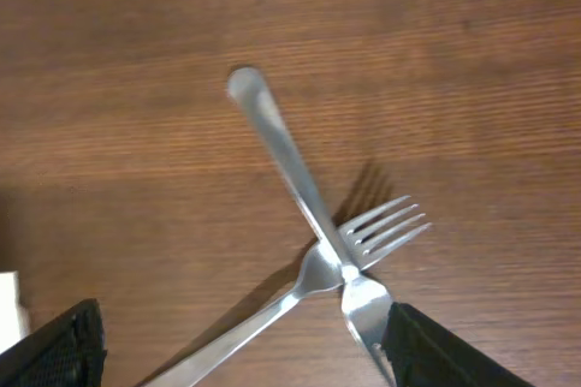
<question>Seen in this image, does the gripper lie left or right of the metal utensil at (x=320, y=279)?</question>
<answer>Left.</answer>
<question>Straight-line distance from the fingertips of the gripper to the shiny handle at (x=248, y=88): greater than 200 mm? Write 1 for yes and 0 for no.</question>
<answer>0</answer>
